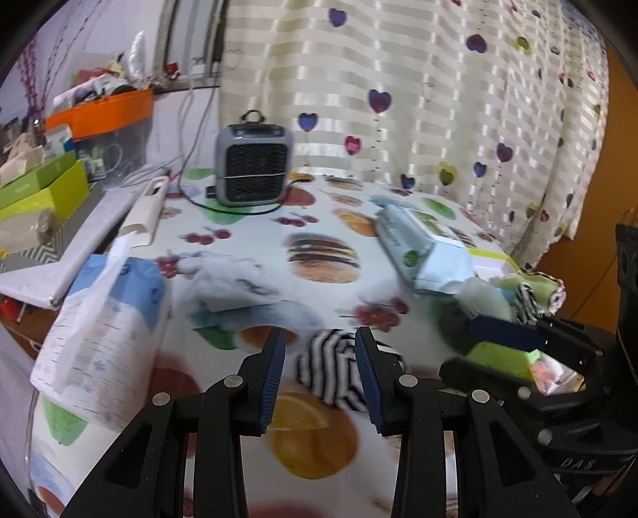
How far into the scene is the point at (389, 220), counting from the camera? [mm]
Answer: 342 mm
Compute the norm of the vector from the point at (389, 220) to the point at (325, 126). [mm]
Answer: 305 mm
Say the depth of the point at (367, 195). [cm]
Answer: 50.7 cm
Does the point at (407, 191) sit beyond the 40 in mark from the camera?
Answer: no
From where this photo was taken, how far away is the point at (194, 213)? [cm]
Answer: 34.4 cm
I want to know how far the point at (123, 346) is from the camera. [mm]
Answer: 120 mm
